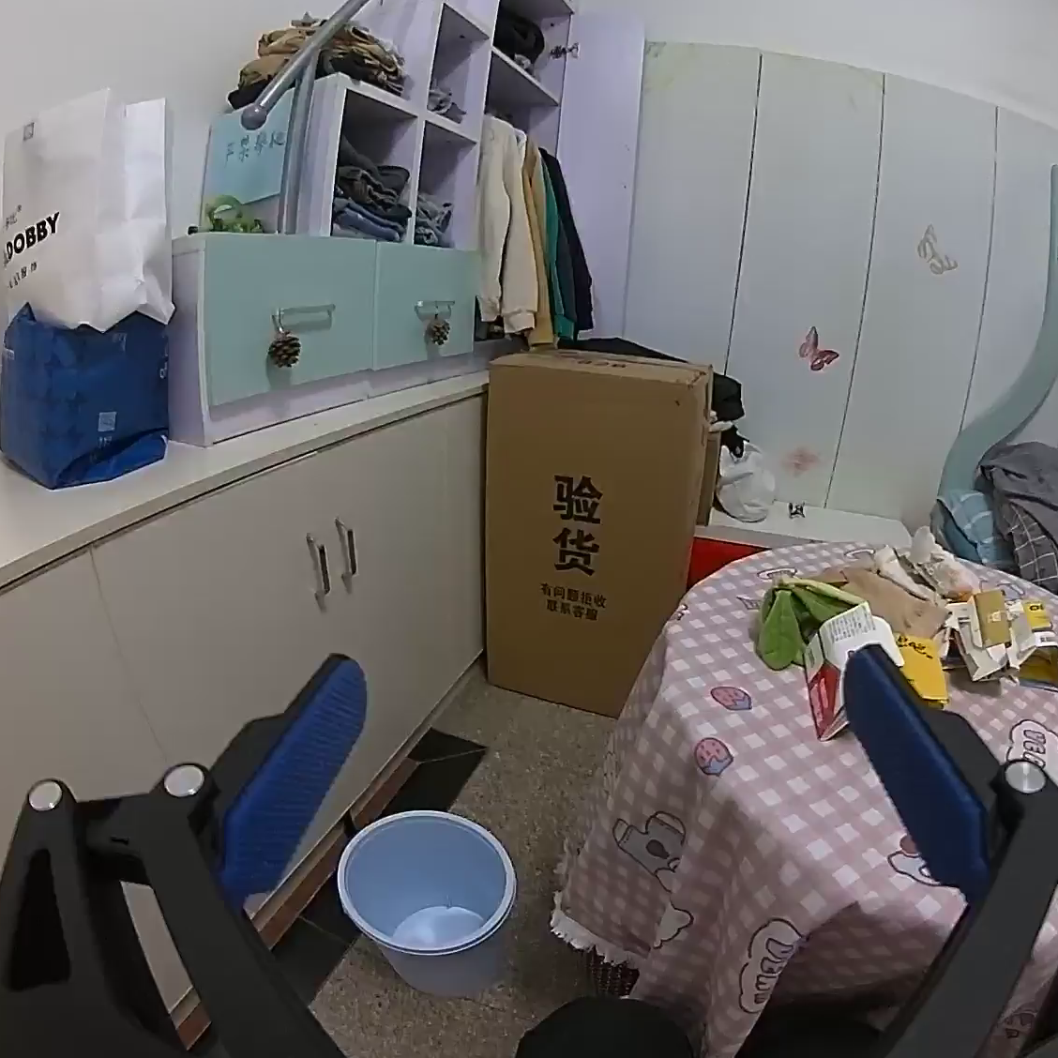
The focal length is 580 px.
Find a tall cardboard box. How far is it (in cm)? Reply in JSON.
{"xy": [591, 443], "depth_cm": 114.4}
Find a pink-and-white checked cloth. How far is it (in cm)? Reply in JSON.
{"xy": [742, 857], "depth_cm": 28.5}
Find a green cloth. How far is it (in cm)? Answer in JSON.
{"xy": [794, 608], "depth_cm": 46.1}
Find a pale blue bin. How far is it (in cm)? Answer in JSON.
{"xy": [424, 883], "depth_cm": 74.9}
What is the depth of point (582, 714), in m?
1.33
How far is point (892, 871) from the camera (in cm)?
23.7
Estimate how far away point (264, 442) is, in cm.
69.2
